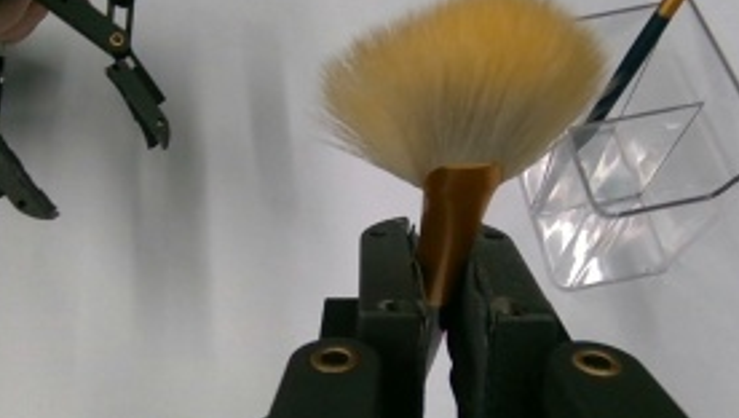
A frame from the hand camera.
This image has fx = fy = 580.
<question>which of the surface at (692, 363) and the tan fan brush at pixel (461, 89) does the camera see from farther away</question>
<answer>the surface at (692, 363)</answer>
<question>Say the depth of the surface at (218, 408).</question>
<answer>about 11.1 in</answer>
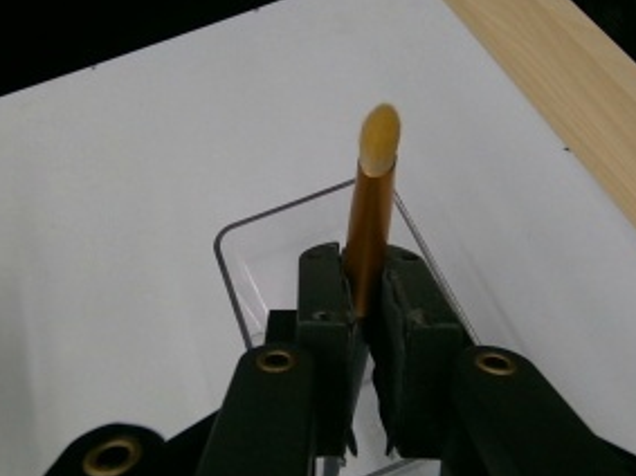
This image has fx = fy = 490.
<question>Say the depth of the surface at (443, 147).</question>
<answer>about 11.6 in</answer>
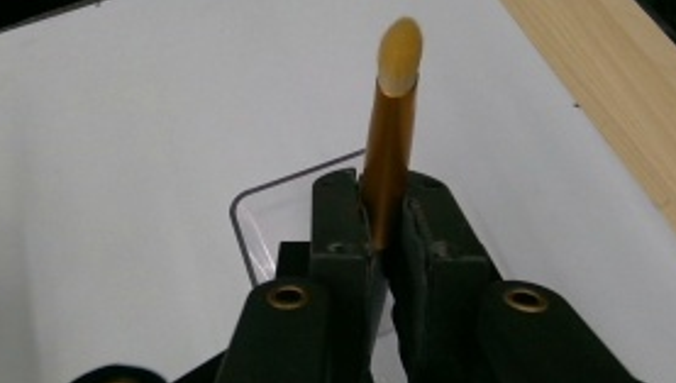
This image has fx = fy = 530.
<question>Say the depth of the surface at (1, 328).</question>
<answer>about 10.5 in</answer>
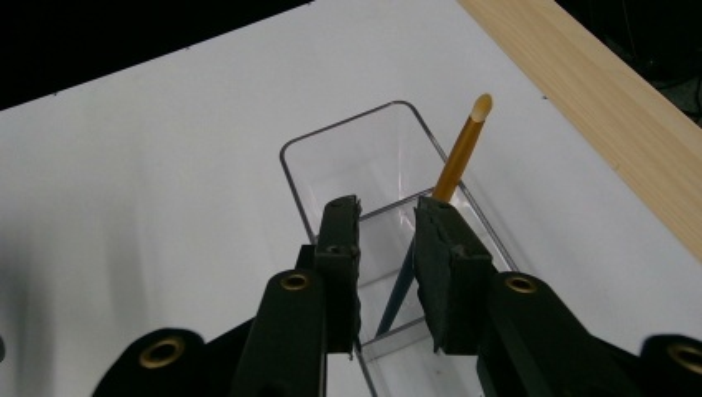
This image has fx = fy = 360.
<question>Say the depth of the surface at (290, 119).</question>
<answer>about 11.4 in</answer>
